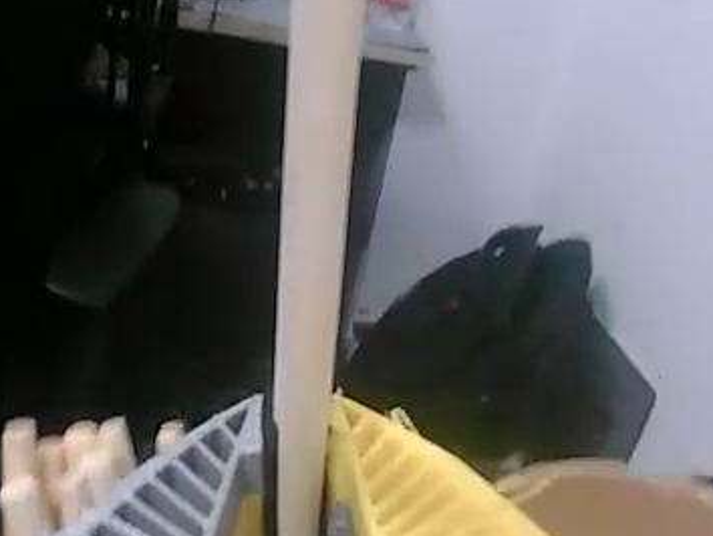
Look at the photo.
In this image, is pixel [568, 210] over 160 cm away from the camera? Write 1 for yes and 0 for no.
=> 0
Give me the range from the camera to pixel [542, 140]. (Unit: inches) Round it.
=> 31 in.
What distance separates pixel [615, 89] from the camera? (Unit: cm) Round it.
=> I'd say 68 cm.
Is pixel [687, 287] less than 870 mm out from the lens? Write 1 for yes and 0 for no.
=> 1
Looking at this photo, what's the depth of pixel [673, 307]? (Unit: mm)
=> 593 mm or so.
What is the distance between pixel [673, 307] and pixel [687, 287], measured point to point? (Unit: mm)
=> Estimated: 19 mm.
